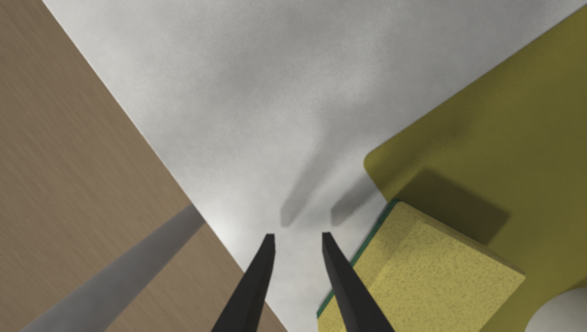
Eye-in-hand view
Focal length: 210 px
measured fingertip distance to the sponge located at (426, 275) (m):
0.077
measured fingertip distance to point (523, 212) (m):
0.160
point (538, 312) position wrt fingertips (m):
right by 0.187; down by 0.064; forward by 0.011
